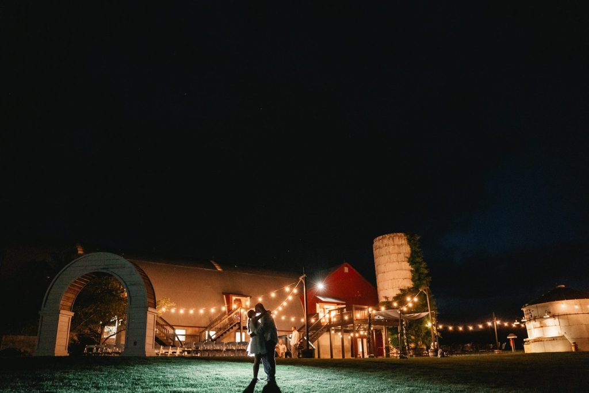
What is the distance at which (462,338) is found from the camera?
78.4m

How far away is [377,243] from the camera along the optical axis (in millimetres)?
30578

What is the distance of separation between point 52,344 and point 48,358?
2973 millimetres

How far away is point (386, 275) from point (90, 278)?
20.2 meters

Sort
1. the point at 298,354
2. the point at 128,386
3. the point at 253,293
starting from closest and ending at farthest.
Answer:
1. the point at 128,386
2. the point at 298,354
3. the point at 253,293

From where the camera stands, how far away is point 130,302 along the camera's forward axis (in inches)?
587

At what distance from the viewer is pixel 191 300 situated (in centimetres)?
2936

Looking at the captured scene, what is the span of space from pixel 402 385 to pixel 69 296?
1310 cm

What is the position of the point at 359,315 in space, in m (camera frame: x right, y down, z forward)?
(4.33, 7.85, 27.09)

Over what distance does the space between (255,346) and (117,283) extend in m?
16.8

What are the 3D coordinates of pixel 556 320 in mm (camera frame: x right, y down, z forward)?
(20443, 9694, 31906)

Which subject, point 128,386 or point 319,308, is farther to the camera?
point 319,308

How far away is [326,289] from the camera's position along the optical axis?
1426 inches

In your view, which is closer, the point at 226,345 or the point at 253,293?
the point at 226,345

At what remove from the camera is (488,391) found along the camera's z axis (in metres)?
6.45

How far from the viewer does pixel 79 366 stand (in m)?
10.0

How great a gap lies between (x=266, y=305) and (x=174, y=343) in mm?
9319

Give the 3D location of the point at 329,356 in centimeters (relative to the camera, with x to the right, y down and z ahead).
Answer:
(243, 1119, 2861)

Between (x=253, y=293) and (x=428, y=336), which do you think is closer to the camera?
(x=428, y=336)

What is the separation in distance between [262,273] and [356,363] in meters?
23.0

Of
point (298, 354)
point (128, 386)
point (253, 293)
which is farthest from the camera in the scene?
point (253, 293)

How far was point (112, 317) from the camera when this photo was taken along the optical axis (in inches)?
871

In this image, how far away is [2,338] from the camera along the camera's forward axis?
21734mm
